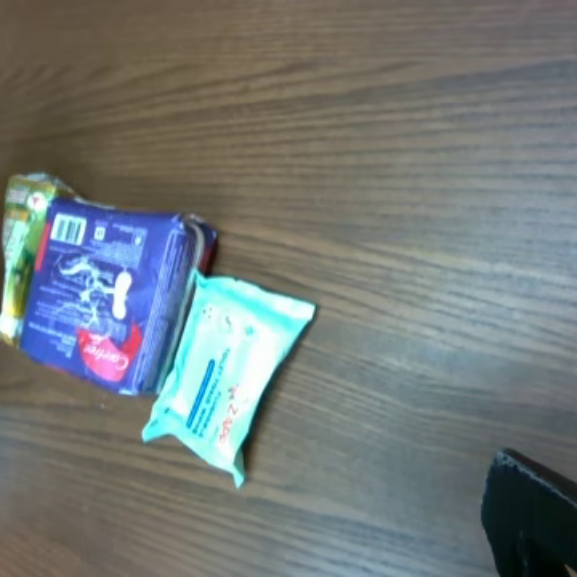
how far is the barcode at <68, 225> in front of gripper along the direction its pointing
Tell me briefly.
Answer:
Approx. 0.290 metres.
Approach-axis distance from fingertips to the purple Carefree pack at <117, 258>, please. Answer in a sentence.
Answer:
The purple Carefree pack at <117, 258> is 0.255 metres ahead.
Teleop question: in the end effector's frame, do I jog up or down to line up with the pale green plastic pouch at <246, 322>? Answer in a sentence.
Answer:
For pointing at the pale green plastic pouch at <246, 322>, the required vertical shift in the gripper's frame is down.
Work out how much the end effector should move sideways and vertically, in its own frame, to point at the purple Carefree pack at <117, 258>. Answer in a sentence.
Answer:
The in-plane displacement from the gripper axis to the purple Carefree pack at <117, 258> amounts to 0.077 metres to the left and 0.058 metres down.
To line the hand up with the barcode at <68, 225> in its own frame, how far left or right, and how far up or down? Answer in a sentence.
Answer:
Aligning the claw with the barcode at <68, 225> in the gripper frame takes 0.119 metres to the left and 0.046 metres down.
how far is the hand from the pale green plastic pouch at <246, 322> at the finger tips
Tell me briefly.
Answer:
About 0.244 metres from the pale green plastic pouch at <246, 322>.
